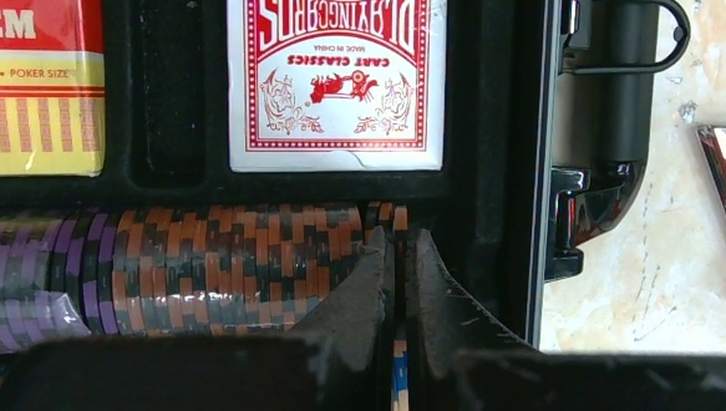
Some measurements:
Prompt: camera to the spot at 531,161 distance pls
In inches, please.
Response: 5.9

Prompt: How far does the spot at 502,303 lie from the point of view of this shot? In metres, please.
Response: 0.164

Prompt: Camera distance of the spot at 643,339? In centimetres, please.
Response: 22.5

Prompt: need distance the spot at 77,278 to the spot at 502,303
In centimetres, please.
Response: 11.8

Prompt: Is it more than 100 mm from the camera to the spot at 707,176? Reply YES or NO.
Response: YES.

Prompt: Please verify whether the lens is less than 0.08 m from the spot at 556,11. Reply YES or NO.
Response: NO.

